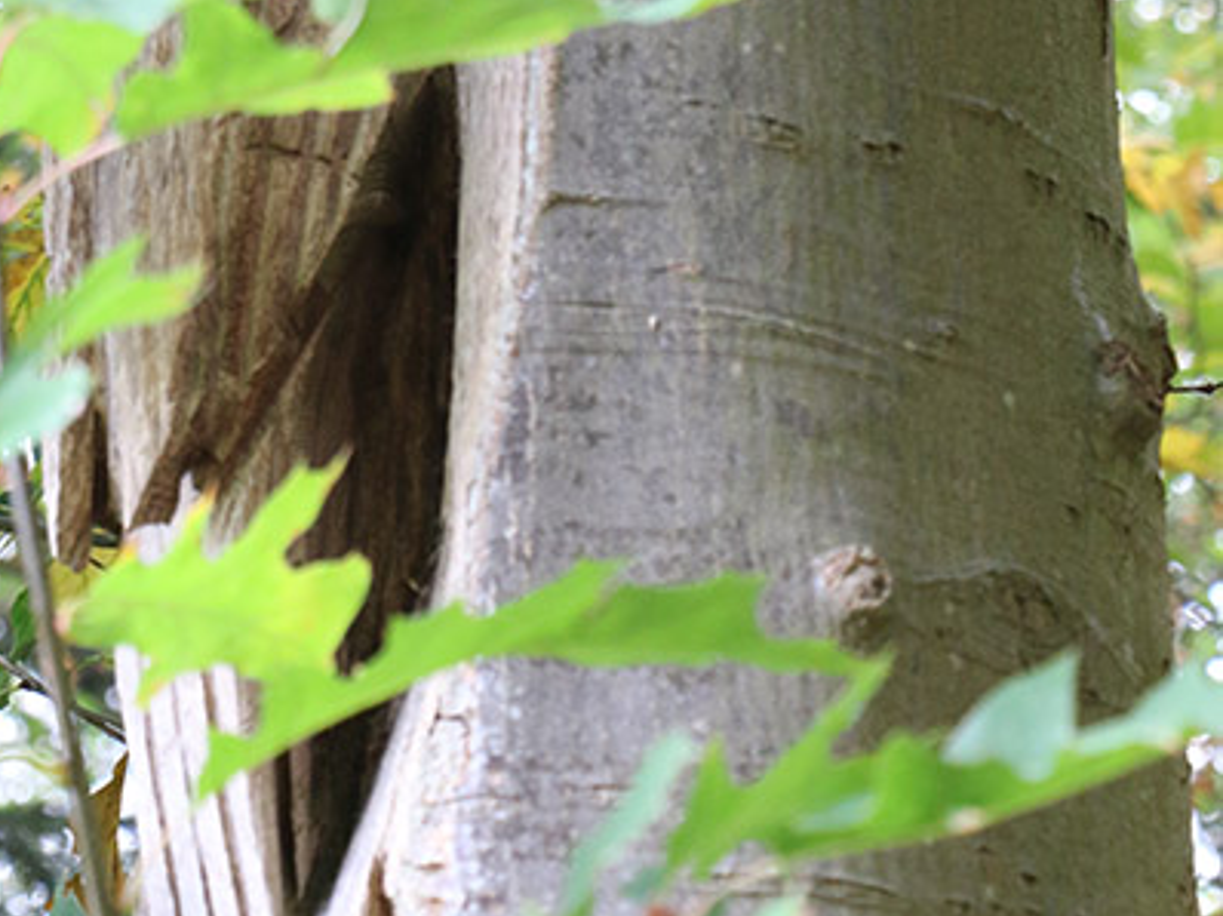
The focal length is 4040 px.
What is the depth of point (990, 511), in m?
1.182
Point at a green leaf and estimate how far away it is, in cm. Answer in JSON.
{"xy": [416, 647], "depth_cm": 94.4}
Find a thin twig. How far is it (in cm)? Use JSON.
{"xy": [56, 674], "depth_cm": 95.3}
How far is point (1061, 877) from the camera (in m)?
1.146
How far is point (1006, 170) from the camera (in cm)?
123.7
